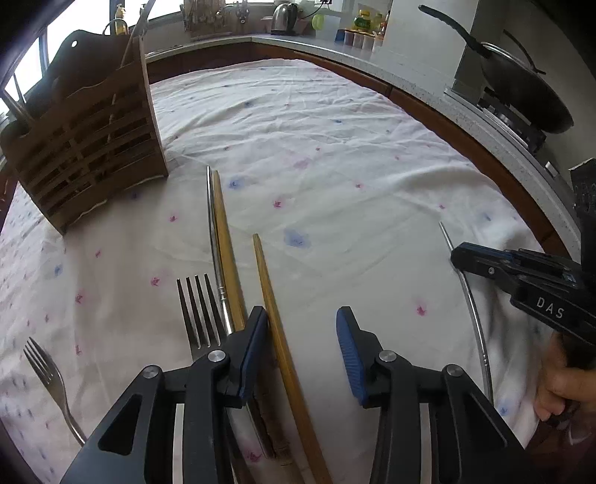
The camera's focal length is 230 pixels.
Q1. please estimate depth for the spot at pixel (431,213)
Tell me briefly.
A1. Around 7.1 in.

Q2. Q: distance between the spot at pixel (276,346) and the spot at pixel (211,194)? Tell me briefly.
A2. Estimated: 4.9 in.

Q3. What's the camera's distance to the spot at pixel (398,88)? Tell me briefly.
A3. About 14.6 in.

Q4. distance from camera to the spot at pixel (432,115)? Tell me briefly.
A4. It's about 13.2 in away.

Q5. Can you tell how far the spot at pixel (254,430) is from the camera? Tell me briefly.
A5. Maybe 3.4 in.

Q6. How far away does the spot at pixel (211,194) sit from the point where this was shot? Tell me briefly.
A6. The camera is 6.5 in from the spot at pixel (211,194).

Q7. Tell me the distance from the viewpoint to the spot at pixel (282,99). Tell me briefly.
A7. The depth is 11.1 in.

